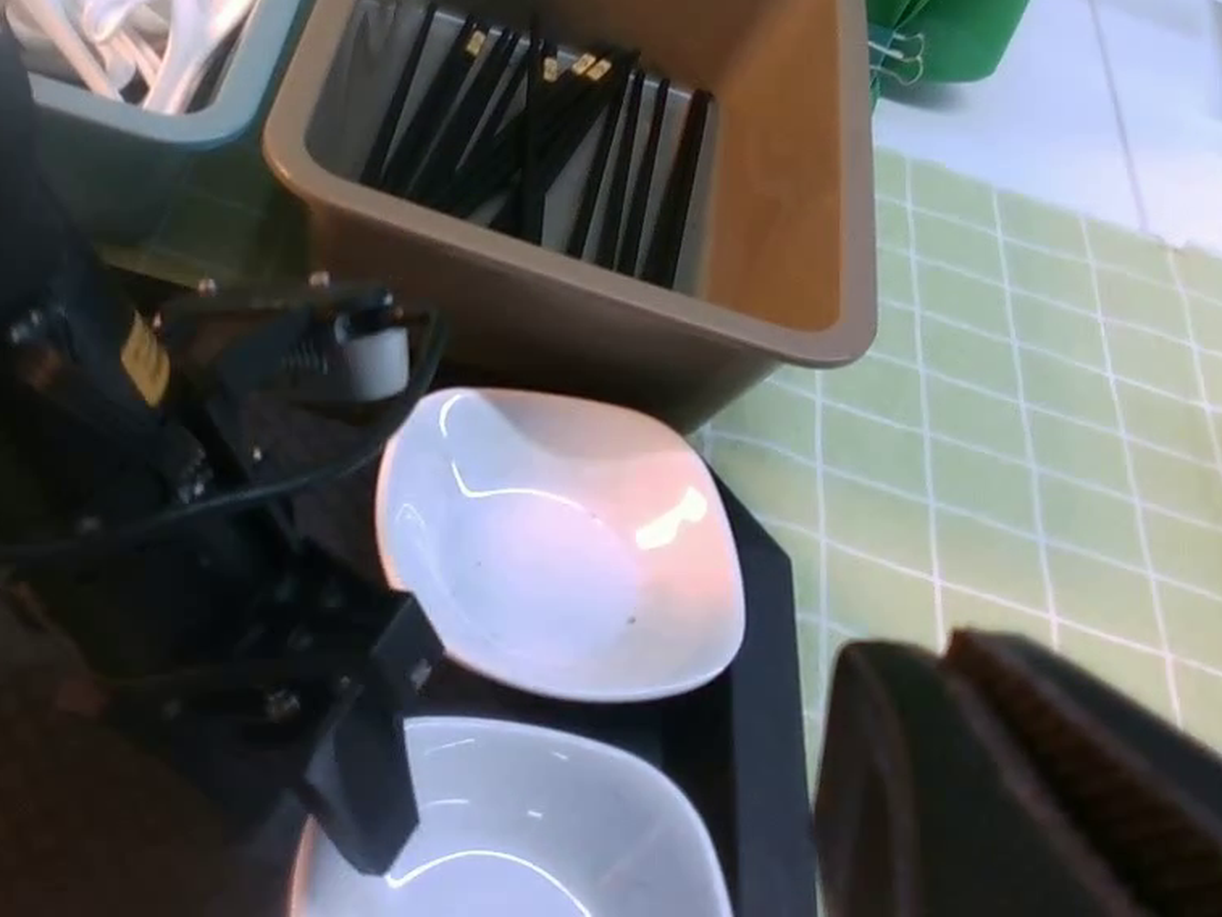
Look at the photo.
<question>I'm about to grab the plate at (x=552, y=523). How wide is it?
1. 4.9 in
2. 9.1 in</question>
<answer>1</answer>
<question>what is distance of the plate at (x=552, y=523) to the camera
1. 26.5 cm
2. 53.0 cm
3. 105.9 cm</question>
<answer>2</answer>
